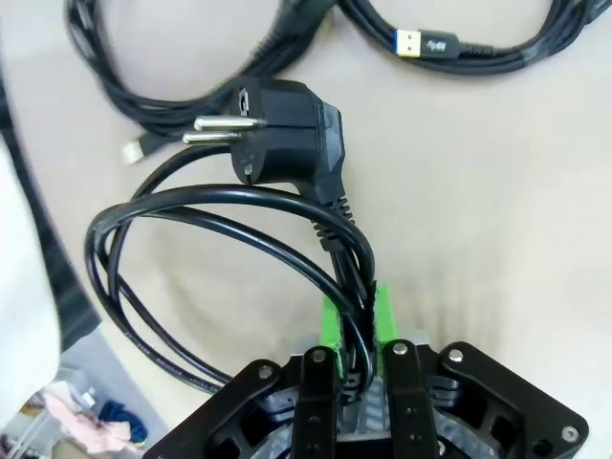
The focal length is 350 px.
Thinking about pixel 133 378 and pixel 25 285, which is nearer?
pixel 25 285

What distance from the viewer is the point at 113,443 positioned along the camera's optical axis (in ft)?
6.009

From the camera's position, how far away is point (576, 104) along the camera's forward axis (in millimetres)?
162

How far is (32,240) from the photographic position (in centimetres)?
23.1

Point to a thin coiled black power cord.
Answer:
(287, 144)

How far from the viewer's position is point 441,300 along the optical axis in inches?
9.04

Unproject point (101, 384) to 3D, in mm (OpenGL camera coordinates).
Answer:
(-1352, -985, -1856)

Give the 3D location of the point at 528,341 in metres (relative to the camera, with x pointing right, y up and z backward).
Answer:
(0.183, -0.088, -0.237)

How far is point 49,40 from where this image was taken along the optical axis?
0.581 feet

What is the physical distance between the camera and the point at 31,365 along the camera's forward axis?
0.801ft

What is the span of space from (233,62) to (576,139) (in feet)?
0.721

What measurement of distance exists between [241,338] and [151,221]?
0.114 meters

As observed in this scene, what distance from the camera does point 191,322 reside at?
0.263 metres

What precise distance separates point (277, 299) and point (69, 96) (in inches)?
8.51

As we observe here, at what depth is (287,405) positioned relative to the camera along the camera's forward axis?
0.317 feet

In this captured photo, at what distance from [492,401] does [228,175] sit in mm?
184

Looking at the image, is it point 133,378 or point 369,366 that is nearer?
point 369,366

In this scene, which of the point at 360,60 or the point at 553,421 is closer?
the point at 553,421
